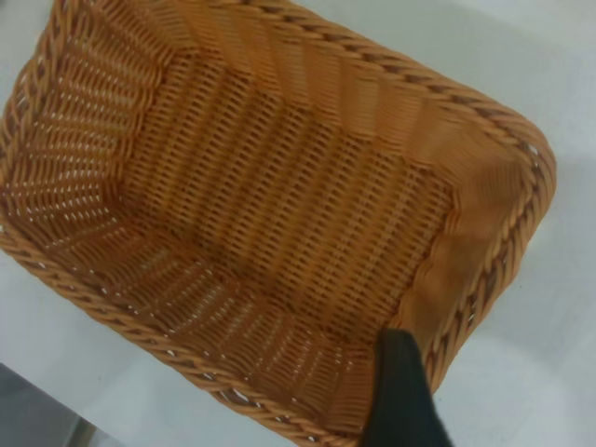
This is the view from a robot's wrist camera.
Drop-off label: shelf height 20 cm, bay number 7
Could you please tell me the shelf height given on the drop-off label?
20 cm
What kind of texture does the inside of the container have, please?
A woven, wicker-like texture
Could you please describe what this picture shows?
An empty brown woven basket sits on a pale surface, seen from above, with a blurry dark object at the bottom edge of the view.
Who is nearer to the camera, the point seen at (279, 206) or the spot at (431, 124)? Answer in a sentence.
Of the point seen at (279, 206) and the spot at (431, 124), the lower depth value goes to the spot at (431, 124).
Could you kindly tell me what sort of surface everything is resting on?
It is resting on a plain, pale whitish surface.
